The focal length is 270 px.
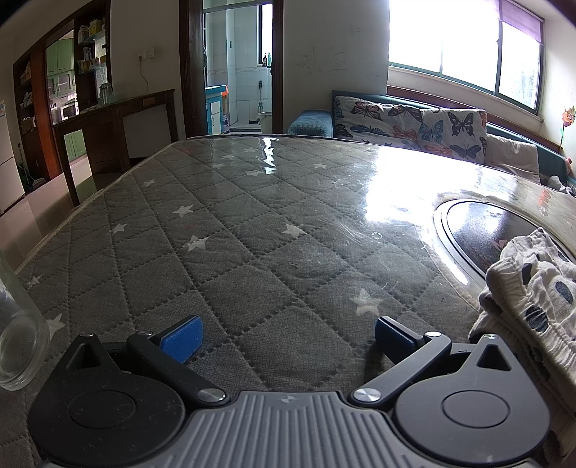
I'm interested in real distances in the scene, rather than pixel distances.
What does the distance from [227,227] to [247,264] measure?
62mm

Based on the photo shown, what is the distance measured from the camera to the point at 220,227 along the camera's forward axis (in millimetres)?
256

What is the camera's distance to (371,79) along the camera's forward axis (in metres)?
1.701

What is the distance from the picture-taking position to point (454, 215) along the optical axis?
29.8 cm

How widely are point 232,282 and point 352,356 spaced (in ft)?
0.336

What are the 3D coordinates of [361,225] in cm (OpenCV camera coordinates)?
(6.9, -3.1, 26.5)

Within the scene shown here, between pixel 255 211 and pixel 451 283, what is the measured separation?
20.7cm

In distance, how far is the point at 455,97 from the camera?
6.704 ft

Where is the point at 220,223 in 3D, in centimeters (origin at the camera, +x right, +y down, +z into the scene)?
(-7.4, -3.4, 26.3)

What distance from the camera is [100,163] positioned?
241.9 centimetres

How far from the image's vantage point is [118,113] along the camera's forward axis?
1396 mm

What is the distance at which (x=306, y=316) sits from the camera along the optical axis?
0.571ft

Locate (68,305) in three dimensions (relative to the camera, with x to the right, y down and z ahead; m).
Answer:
(-0.192, 0.041, 0.165)

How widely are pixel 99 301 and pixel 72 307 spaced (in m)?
0.030

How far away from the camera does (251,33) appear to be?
3.138 metres

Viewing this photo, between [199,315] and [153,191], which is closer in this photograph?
[199,315]

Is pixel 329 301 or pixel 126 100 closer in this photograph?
pixel 329 301

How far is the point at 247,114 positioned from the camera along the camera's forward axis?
4085mm

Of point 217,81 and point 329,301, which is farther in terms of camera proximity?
point 217,81

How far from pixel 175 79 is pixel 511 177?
2540mm

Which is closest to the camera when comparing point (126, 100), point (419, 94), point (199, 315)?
point (199, 315)

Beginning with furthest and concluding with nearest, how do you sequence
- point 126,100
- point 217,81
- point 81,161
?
1. point 217,81
2. point 81,161
3. point 126,100

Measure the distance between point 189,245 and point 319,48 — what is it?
6.980 ft
